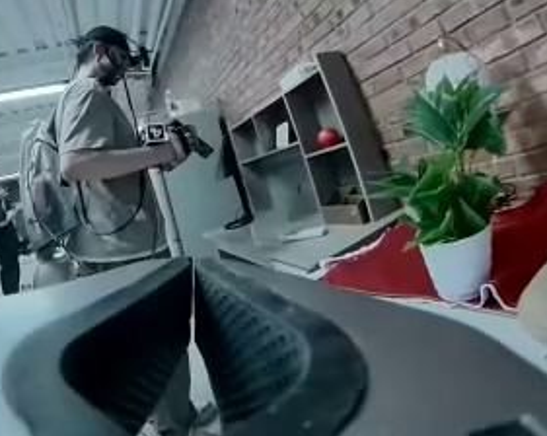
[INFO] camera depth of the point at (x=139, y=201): 85 centimetres.
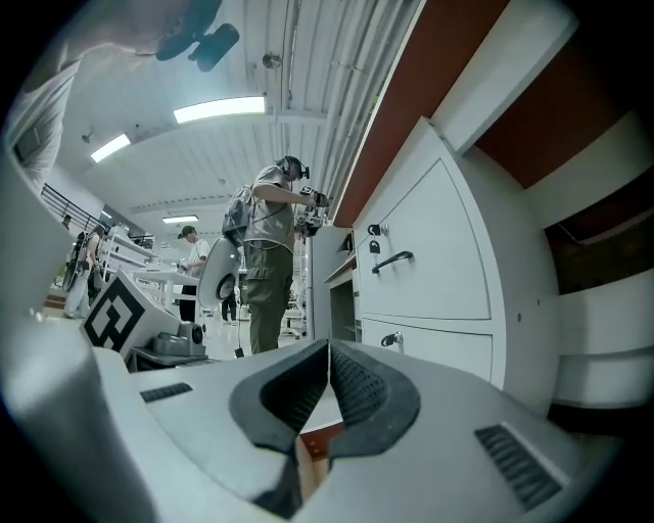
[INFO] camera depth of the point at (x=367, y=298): 35 centimetres.
